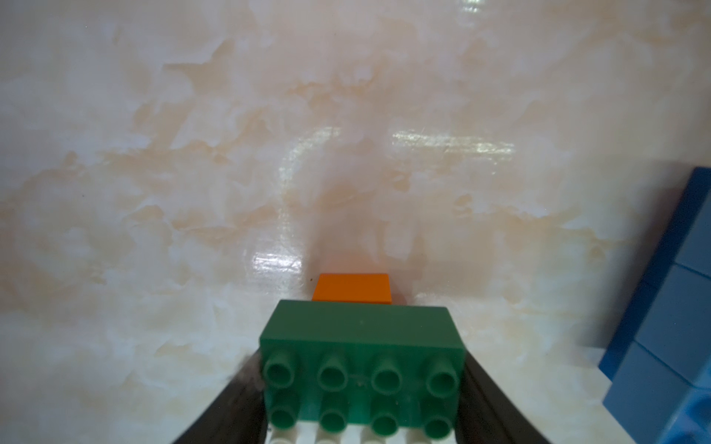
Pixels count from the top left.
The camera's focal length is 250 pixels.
The vertical component of the green brick's offset from the gripper axis, in the wrist image, is 2.9 cm up.
For the fingers to line up with the green brick, the hand should shift 0.7 cm to the left.
